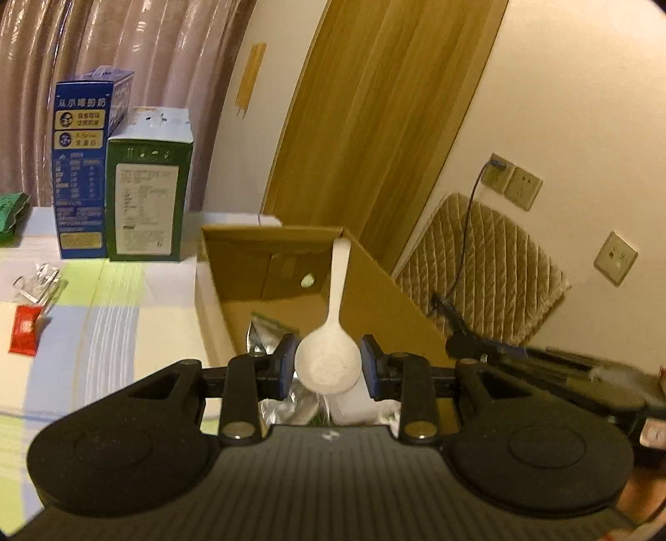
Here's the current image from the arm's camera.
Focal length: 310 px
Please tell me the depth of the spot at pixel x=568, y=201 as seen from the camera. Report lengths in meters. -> That's 0.547 m.
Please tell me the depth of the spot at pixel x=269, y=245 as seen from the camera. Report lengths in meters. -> That's 0.410 m.
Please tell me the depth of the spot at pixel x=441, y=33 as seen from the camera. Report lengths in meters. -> That's 0.575 m.
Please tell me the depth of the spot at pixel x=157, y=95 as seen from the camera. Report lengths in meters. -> That's 1.023 m.
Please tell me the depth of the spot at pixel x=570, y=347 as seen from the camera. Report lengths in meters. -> That's 0.542 m.
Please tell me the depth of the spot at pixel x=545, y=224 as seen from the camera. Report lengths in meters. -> That's 0.608 m.
